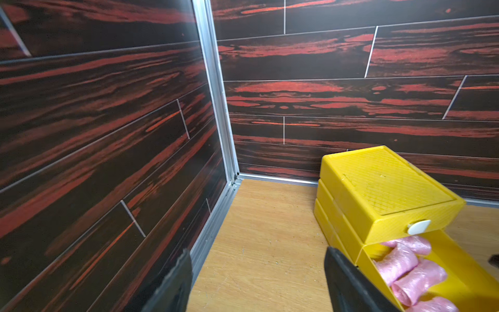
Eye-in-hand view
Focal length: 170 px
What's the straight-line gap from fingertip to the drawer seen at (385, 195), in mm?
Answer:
360 mm
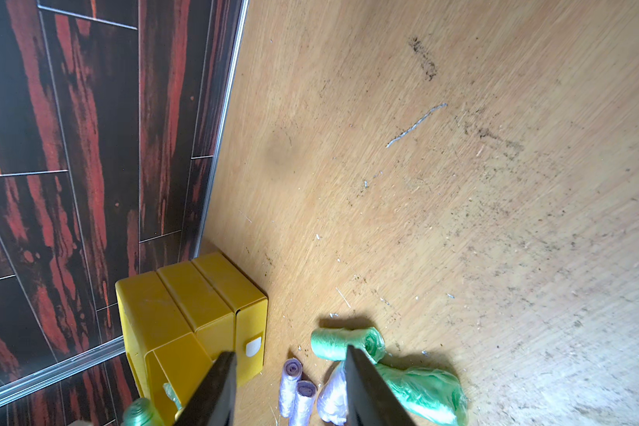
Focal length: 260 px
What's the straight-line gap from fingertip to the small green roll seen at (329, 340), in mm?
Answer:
293 mm
